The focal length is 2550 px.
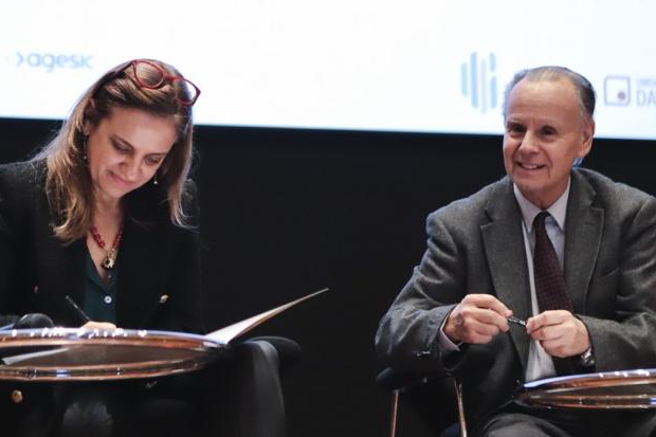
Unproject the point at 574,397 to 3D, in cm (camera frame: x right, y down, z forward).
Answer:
(45, 33, 471)

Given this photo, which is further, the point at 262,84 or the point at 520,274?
the point at 262,84

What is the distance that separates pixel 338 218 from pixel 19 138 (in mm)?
1111

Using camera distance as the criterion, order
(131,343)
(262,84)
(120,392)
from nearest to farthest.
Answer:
(131,343)
(120,392)
(262,84)

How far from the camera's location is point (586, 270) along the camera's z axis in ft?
19.1

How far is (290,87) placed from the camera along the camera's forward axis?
7.72m

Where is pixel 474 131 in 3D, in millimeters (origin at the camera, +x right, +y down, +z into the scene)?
(455, -269, 7910)

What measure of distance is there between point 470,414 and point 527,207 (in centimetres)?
57

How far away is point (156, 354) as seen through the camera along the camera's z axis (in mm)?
4236

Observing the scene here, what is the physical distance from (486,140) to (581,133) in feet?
7.19

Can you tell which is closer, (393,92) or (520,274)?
(520,274)

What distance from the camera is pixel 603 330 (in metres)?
5.42

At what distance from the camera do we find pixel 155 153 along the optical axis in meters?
5.39

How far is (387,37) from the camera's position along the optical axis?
7.88 meters

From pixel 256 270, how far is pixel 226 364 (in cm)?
324

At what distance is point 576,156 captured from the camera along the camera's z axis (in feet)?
19.8

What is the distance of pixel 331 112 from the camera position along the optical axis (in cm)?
777

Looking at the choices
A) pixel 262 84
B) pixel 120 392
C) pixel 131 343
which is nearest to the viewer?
pixel 131 343

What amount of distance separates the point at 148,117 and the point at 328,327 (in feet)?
9.47

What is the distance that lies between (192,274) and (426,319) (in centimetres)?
60

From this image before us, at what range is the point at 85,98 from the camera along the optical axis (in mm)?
5502

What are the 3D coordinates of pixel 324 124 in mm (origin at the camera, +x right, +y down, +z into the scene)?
(-11, -287, 7753)

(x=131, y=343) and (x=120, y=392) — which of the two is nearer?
(x=131, y=343)
